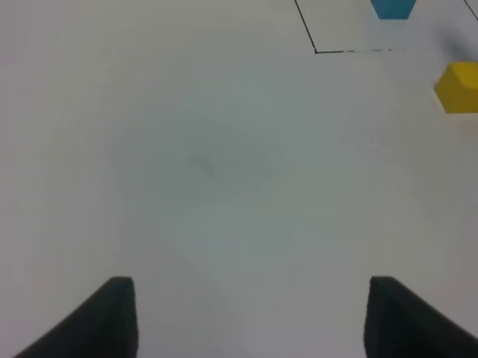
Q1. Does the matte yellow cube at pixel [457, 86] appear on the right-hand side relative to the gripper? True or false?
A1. true

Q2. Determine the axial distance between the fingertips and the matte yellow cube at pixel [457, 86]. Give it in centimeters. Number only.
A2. 36.4

